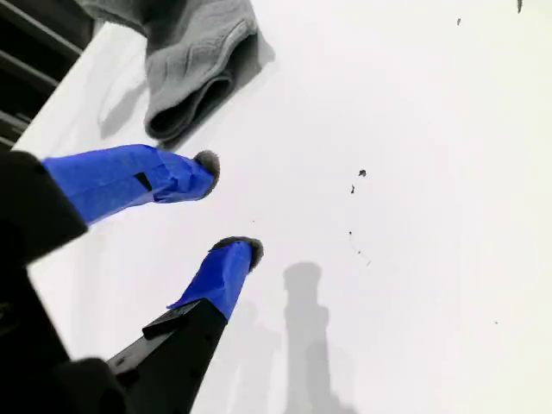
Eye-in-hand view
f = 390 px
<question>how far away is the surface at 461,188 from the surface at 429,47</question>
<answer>~6.1 cm</answer>
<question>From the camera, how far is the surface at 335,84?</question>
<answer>~17.6 cm</answer>
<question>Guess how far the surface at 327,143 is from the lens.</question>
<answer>~16.9 cm</answer>
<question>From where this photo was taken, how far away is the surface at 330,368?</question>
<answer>~13.8 cm</answer>
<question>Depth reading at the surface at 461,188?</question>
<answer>~12.8 cm</answer>
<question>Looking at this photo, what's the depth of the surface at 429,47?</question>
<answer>~15.2 cm</answer>
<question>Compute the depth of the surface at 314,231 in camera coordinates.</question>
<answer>~16.0 cm</answer>
